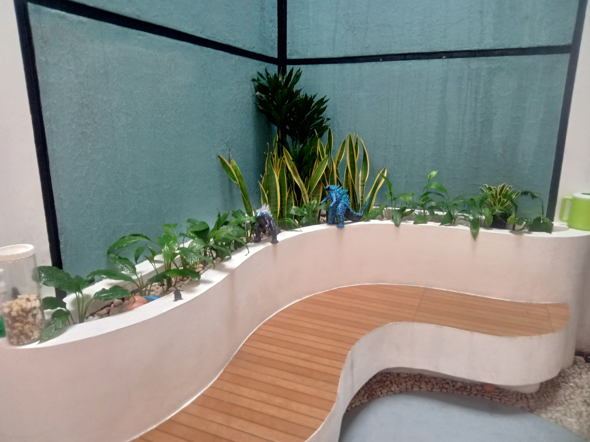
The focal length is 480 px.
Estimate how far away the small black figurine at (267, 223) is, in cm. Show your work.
Opposite edges: (262, 205), (260, 240)
Actual size ≈ 17.2 cm
Apparent size = √((262 − 260)² + (240 − 205)²) = 35 px
Depth = focal length × actual size ÷ apparent size = 480 × 17.2 ÷ 35 = 235.9 cm
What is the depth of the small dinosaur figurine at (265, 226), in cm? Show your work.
Opposite edges: (263, 205), (260, 241)
Actual size ≈ 17.4 cm
Apparent size = √((263 − 260)² + (241 − 205)²) = 36 px
Depth = focal length × actual size ÷ apparent size = 480 × 17.4 ÷ 36 = 232.0 cm
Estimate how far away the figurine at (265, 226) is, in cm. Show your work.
Opposite edges: (262, 206), (260, 241)
Actual size ≈ 17.2 cm
Apparent size = √((262 − 260)² + (241 − 206)²) = 35 px
Depth = focal length × actual size ÷ apparent size = 480 × 17.2 ÷ 35 = 235.9 cm
